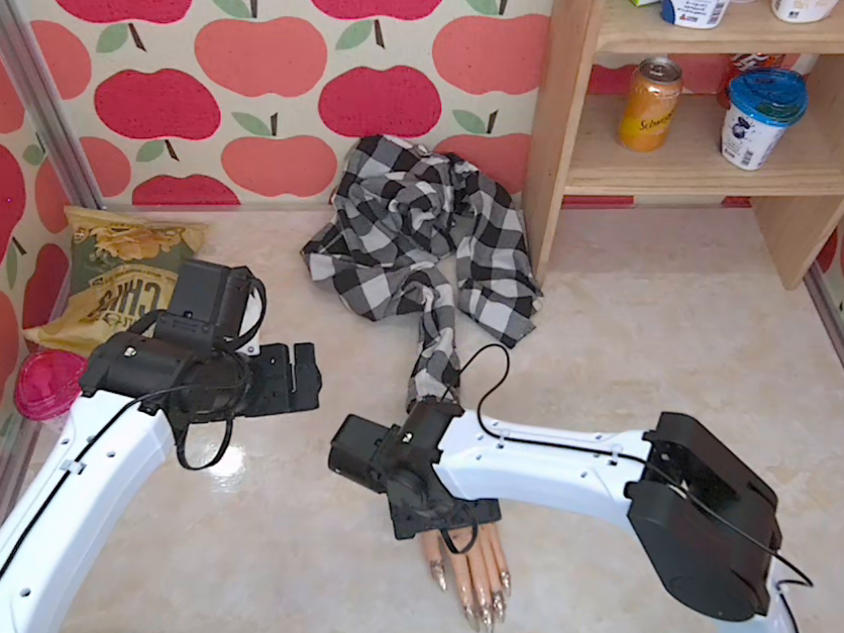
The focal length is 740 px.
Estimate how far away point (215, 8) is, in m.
1.003
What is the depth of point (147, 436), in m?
0.504
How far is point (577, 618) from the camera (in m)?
0.832
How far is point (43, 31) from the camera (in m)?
1.023
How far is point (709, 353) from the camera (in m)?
1.071
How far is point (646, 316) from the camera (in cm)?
111.1
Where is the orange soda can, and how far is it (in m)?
(652, 91), 0.933 m
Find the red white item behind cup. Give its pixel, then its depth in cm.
(802, 63), 106.0 cm
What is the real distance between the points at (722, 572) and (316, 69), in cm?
83.9
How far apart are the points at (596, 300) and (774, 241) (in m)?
0.312
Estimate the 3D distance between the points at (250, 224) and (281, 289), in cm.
14.8
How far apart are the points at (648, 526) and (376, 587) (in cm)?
45.8
